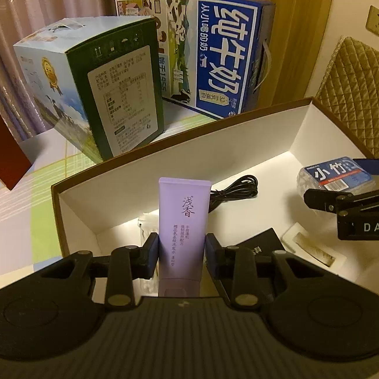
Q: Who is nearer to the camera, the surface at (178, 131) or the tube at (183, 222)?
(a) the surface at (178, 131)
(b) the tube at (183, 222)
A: (b) the tube at (183, 222)
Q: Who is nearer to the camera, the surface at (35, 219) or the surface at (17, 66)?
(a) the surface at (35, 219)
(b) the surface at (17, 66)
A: (a) the surface at (35, 219)
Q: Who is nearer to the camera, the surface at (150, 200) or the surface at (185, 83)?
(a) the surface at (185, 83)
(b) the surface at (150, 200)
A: (b) the surface at (150, 200)
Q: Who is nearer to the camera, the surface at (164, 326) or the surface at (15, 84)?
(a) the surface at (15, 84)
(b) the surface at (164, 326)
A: (b) the surface at (164, 326)
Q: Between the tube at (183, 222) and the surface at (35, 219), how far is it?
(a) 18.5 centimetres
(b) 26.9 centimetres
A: (b) 26.9 centimetres
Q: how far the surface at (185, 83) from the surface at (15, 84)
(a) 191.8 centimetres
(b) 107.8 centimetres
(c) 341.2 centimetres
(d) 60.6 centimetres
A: (b) 107.8 centimetres
